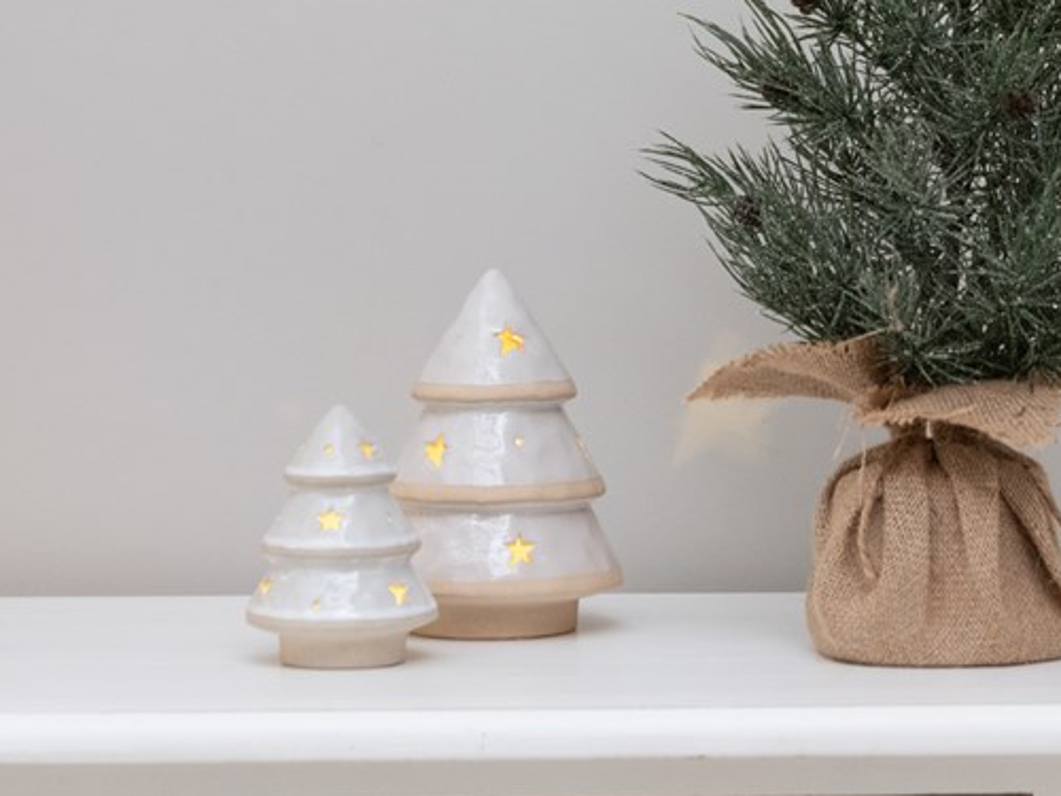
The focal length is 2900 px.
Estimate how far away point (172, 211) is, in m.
1.66
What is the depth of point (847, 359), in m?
1.41
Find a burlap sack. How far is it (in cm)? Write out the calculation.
Pixel: (932, 512)
Edges: (813, 347), (1034, 661)
Size in pixels = sqrt((1034 - 813)**2 + (661 - 347)**2) = 384 px
True size ~ 18.6 cm
Distance = focal length * true size / size in pixels = 2900 * 18.6 / 384 = 140.5 cm
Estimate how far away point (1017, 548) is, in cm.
141.1
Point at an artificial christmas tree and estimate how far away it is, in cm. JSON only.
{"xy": [951, 94], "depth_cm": 139.2}
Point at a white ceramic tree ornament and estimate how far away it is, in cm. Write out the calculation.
Pixel: (501, 480)
Edges: (480, 281), (518, 633)
Size in pixels = sqrt((518 - 480)**2 + (633 - 281)**2) = 354 px
True size ~ 17.8 cm
Distance = focal length * true size / size in pixels = 2900 * 17.8 / 354 = 145.8 cm
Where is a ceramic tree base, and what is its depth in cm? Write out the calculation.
Pixel: (342, 648)
Edges: (279, 648), (404, 648)
Size in pixels = 404 - 279 = 125 px
True size ~ 6.0 cm
Distance = focal length * true size / size in pixels = 2900 * 6.0 / 125 = 139.2 cm
